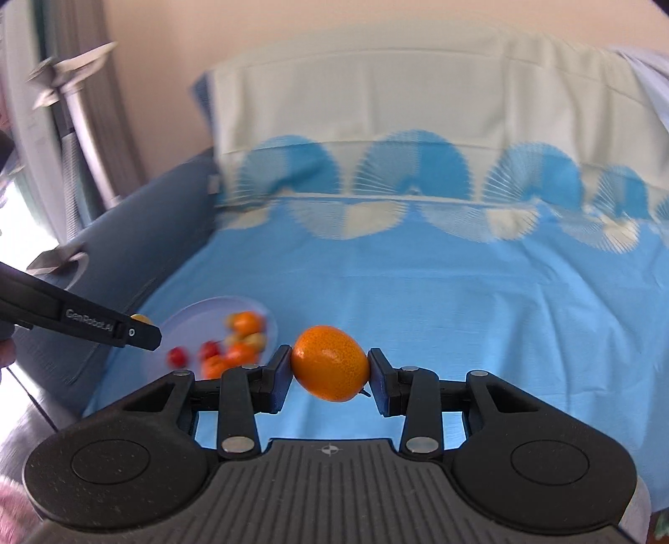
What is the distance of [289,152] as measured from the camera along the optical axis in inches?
26.59

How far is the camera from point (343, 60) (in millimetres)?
564

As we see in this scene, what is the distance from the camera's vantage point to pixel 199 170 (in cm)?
70.8

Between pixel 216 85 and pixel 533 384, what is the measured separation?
2.927 feet

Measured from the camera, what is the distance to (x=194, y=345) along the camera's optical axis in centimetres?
42.0

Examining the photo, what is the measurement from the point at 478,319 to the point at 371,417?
0.665ft

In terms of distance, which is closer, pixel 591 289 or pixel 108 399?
pixel 108 399

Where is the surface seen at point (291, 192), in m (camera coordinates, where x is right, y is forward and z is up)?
(-0.095, 0.715, 0.208)

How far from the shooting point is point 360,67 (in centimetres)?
56.6

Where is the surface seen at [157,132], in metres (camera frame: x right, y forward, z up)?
(-0.635, 0.918, 0.537)

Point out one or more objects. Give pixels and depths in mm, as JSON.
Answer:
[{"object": "orange kumquat", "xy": [330, 363], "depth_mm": 124}, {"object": "plate", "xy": [188, 322], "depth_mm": 455}]

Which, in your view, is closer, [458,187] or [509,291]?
[509,291]

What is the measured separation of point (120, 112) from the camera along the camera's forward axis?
2.709 ft

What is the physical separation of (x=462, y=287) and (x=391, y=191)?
318 millimetres

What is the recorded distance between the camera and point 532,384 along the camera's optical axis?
0.296 metres

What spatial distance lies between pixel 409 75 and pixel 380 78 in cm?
6.4

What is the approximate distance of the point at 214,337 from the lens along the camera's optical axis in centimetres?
43.1

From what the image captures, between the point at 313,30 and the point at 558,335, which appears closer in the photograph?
the point at 558,335
